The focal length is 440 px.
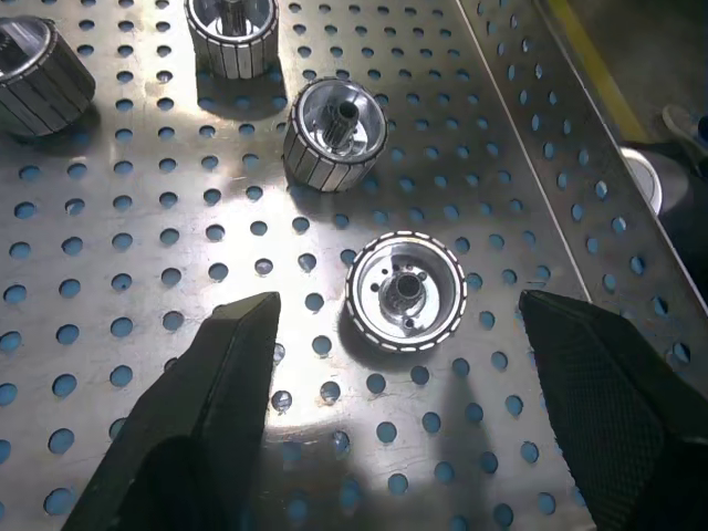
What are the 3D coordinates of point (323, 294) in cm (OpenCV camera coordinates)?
(-1.1, 0.8, 14.5)

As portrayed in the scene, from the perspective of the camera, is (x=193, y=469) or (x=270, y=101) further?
(x=270, y=101)

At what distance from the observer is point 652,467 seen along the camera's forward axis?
0.202 ft

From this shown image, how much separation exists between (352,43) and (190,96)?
0.260 ft

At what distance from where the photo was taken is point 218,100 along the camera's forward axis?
171 mm

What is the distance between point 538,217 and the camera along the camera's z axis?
17.4 cm

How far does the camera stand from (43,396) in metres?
0.117

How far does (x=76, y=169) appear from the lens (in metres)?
0.147

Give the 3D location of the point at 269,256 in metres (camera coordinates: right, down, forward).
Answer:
(-0.029, -0.005, 0.147)

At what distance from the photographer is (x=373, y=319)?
0.126m

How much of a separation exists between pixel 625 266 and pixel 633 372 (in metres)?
0.099

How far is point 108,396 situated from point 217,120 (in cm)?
10.6

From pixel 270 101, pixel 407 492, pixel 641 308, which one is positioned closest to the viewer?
pixel 407 492

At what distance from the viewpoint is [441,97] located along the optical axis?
0.198 m

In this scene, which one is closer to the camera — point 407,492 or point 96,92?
point 407,492

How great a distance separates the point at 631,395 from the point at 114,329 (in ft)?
0.426

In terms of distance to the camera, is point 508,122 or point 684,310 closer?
point 684,310

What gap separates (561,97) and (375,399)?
0.139 metres

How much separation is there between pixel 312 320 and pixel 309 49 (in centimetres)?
12.8

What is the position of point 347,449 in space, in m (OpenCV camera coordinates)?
(-0.002, 0.052, 0.125)

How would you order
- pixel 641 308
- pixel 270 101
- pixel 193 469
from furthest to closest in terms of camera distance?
pixel 270 101 > pixel 641 308 > pixel 193 469

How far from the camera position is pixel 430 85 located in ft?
0.648

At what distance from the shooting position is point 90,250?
136 mm
